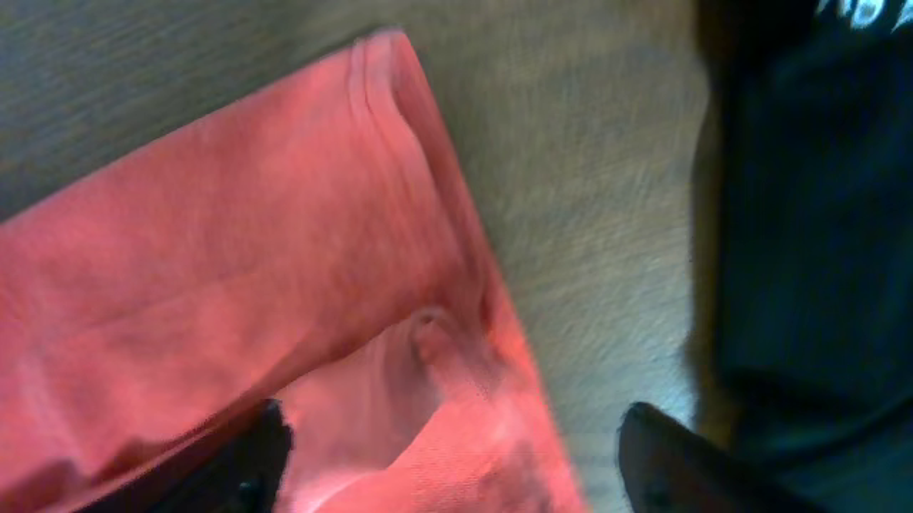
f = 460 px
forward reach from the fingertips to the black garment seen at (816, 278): 0.040 m
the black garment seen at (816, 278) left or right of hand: Right
